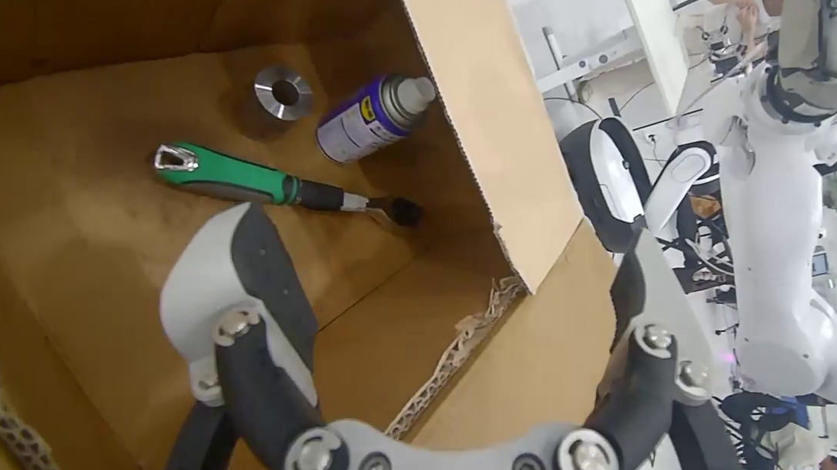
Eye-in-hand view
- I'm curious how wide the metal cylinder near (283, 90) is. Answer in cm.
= 3
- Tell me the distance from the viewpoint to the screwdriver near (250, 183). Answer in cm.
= 24
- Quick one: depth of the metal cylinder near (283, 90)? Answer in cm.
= 24
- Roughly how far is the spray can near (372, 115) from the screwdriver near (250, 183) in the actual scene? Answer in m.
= 0.09
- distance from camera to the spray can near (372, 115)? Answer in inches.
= 10
